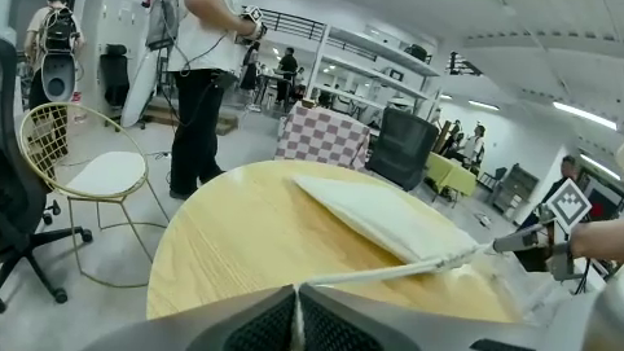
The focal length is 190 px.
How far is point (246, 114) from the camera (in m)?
3.331
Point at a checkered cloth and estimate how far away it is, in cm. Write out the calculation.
Position in the image: (316, 135)
Endpoints: (283, 130), (366, 145)
Apparent span = √((366 - 283)² + (145 - 130)²) = 84 px
True span ≈ 67.5 cm
Distance = focal length × true span / apparent span = 190 × 67.5 / 84 = 152.7 cm
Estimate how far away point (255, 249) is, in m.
0.208
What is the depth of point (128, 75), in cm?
214.2
